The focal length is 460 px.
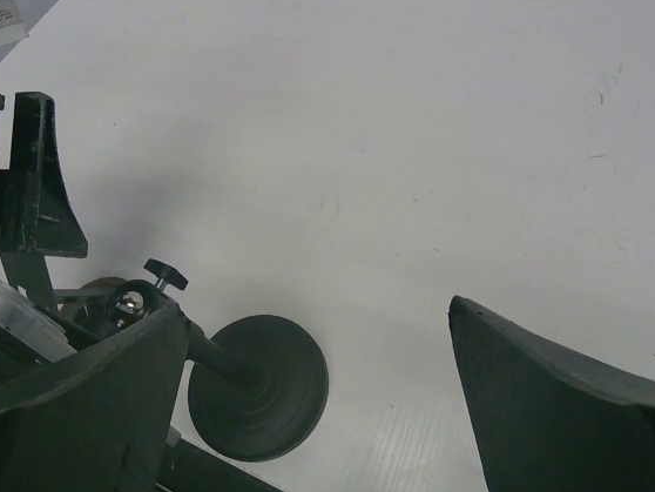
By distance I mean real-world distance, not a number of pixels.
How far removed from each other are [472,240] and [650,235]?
5.20 inches

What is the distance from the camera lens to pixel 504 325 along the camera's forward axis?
0.376 feet

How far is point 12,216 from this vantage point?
266 millimetres

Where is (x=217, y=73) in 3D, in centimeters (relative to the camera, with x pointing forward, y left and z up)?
(56.2, 13.5, 21.1)

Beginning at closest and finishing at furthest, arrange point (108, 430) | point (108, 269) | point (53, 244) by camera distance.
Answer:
1. point (108, 430)
2. point (53, 244)
3. point (108, 269)

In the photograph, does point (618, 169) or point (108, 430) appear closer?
point (108, 430)

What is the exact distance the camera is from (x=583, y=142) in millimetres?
406

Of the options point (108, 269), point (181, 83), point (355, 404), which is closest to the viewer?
point (355, 404)

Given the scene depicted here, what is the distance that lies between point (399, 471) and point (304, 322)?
13.3 cm

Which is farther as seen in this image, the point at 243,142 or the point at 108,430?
the point at 243,142

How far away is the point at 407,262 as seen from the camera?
1.260ft

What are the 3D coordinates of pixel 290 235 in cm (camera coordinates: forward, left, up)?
(42.2, 3.4, 1.0)

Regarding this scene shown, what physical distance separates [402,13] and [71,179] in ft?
1.420

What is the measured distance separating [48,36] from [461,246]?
704 millimetres

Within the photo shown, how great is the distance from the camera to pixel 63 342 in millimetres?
156

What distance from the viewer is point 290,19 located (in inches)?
23.01

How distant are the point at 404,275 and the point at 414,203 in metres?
0.071

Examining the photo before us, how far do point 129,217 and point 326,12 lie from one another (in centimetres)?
34.8

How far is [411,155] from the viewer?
0.438 m

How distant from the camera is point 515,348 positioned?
0.326ft

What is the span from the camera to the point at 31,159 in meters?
0.273

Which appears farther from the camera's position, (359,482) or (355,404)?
(355,404)

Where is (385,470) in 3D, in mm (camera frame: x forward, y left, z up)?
(310, -40, -154)
